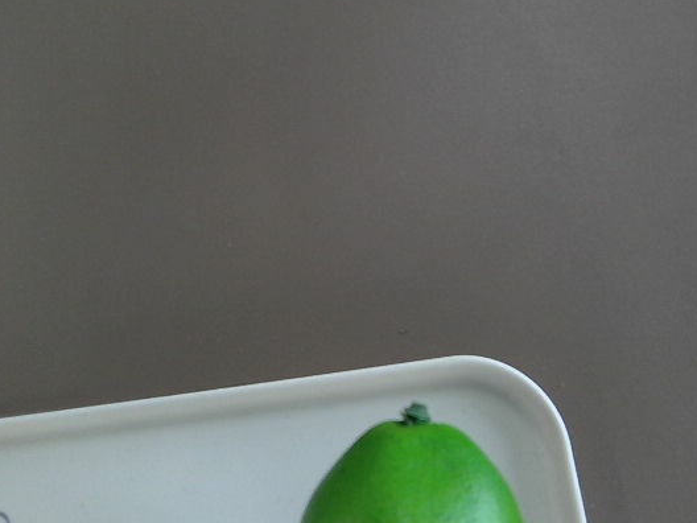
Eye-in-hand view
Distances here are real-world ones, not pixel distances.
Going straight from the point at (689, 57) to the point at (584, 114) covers 5 cm.
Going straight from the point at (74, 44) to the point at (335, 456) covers 23 cm.
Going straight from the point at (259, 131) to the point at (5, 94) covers 13 cm.
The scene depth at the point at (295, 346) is 24 cm.
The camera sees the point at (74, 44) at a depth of 29 cm.
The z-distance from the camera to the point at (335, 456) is 23 cm.
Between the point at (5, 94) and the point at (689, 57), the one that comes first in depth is the point at (689, 57).
